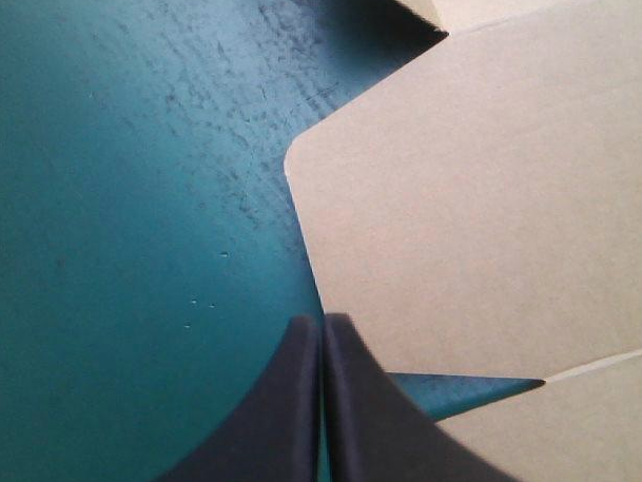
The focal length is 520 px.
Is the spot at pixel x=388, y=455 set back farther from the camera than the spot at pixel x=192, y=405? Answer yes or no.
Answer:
No.
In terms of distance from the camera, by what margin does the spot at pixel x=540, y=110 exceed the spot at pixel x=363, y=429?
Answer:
About 20.3 cm.
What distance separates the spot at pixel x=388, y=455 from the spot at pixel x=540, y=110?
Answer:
About 25.5 cm.
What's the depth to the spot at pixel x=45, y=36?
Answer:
About 29.2 cm.
